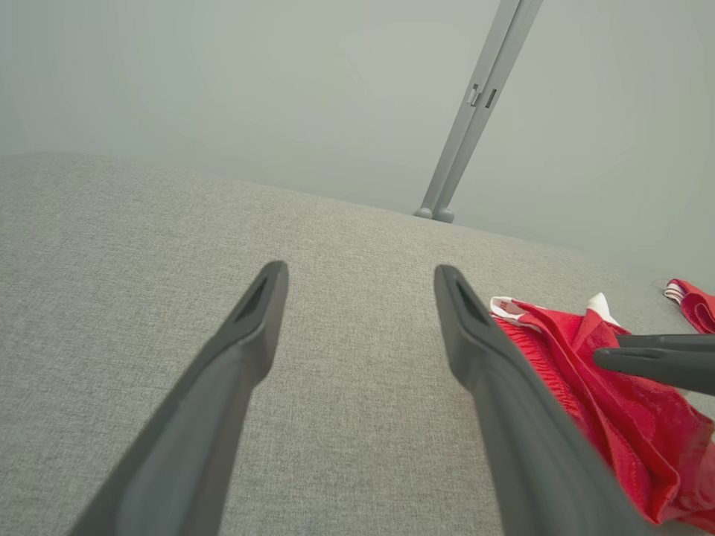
The photo places the spot at pixel column 164, row 257 at a depth of 28.2 cm.
Depth comparison of the spot at pixel column 365, row 95 and the spot at pixel column 205, row 246: the farther is the spot at pixel column 365, row 95.
The spot at pixel column 697, row 368 and the spot at pixel column 103, row 76 differ in depth, and the closer of them is the spot at pixel column 697, row 368.
The camera depth at the spot at pixel column 174, row 84 is 61.0 cm.
The spot at pixel column 215, row 220 lies at roughly 33.7 cm from the camera.
The distance separating the spot at pixel column 205, row 246 and the spot at pixel column 174, row 84 is roughly 47.4 cm.
As the crow flies, the spot at pixel column 697, row 368 to the spot at pixel column 103, row 76 is 82.8 cm.
